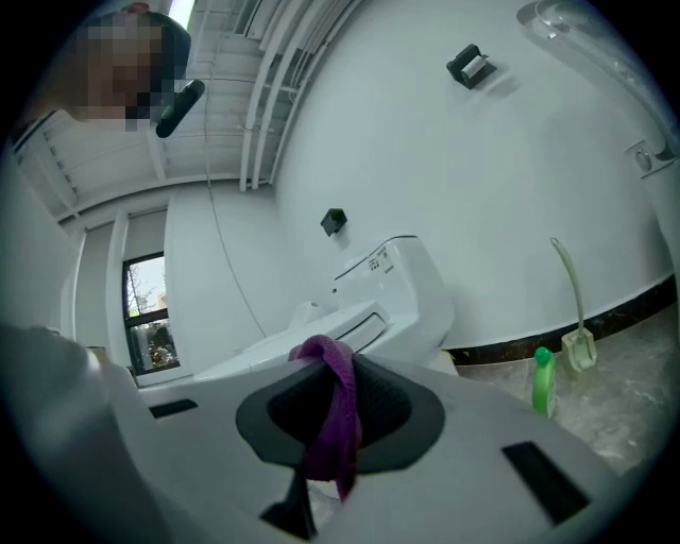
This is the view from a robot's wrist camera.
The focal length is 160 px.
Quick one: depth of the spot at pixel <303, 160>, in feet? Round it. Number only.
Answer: 5
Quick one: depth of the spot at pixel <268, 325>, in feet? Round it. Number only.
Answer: 5
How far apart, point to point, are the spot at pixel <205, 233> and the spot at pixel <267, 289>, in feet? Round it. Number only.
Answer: 4
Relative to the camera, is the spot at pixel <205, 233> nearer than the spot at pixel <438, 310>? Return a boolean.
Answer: False
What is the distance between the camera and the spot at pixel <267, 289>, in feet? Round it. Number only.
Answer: 6
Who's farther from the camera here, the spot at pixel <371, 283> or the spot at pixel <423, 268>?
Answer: spot at pixel <371, 283>
